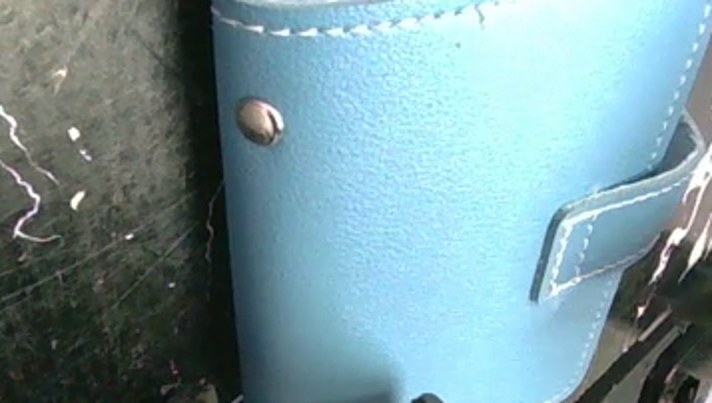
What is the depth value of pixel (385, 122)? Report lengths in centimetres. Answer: around 11.5 centimeters
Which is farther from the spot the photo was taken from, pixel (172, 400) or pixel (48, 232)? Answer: pixel (172, 400)
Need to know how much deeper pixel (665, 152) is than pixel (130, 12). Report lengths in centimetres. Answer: around 5.1 centimeters
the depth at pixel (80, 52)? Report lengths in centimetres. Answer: around 10.2 centimeters
